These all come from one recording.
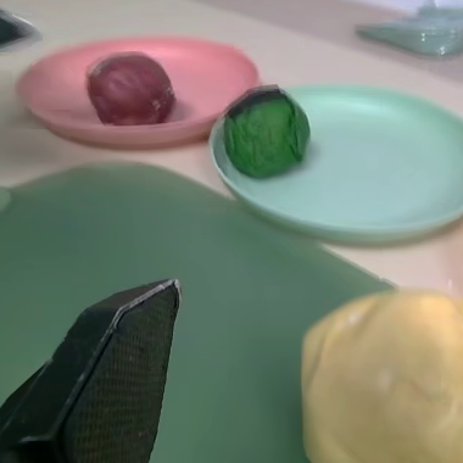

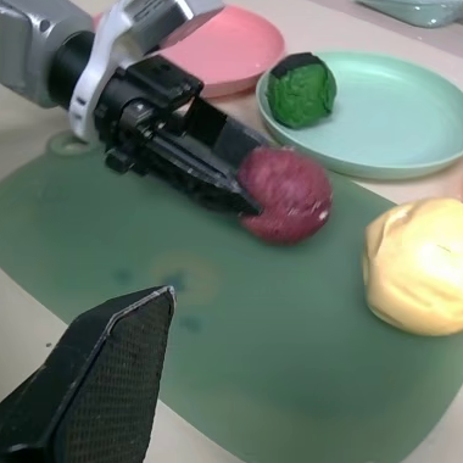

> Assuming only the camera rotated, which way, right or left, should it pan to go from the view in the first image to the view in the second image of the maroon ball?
Left
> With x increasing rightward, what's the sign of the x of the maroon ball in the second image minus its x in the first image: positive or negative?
Positive
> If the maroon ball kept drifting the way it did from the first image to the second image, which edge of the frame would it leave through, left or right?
Right
